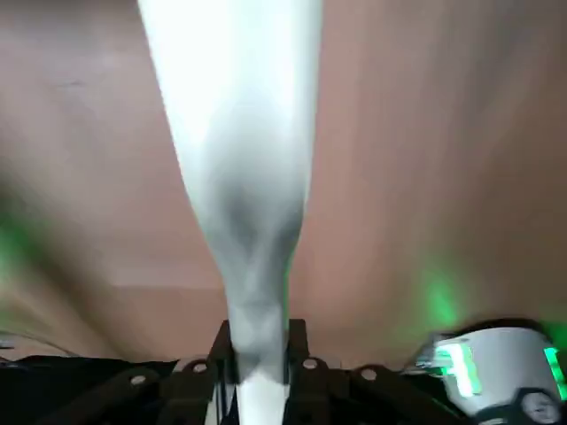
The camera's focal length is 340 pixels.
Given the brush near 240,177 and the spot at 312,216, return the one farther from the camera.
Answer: The spot at 312,216
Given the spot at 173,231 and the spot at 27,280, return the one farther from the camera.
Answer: The spot at 27,280
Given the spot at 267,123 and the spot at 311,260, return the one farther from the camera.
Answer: The spot at 311,260
